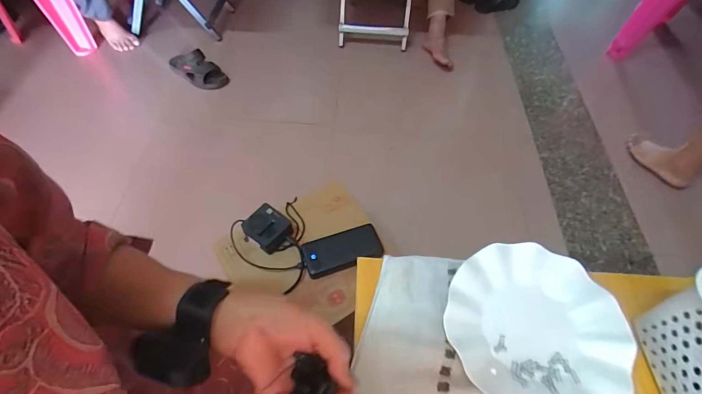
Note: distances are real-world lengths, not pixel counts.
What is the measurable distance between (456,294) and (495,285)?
53 mm

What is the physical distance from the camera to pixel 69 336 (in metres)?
0.219

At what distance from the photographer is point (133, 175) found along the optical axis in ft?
5.569

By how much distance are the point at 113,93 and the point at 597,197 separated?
188.3 cm

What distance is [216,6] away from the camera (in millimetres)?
1558

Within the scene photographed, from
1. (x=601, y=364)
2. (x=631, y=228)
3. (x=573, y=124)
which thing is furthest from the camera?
(x=573, y=124)

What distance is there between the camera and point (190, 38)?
1481 millimetres

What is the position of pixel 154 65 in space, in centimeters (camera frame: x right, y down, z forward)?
(-82.1, -55.1, 147.8)

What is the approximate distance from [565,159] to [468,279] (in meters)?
1.003

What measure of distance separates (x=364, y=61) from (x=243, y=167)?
79.1cm

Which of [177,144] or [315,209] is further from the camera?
[177,144]

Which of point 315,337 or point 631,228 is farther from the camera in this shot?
point 631,228

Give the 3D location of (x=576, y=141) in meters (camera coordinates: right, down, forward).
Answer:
(0.780, -0.191, 1.223)

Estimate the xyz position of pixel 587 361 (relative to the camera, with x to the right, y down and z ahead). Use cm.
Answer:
(24.5, 17.0, 36.6)

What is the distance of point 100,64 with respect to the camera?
4.763 feet

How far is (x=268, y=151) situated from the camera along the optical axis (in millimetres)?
1767

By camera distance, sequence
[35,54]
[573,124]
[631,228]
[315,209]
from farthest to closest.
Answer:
[35,54] → [573,124] → [631,228] → [315,209]

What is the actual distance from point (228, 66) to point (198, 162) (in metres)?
0.506

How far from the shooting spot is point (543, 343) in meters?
0.380

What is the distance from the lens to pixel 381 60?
1519 millimetres

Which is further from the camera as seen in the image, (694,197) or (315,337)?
(694,197)

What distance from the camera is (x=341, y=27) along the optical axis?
1460mm

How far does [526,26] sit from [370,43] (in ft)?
2.457
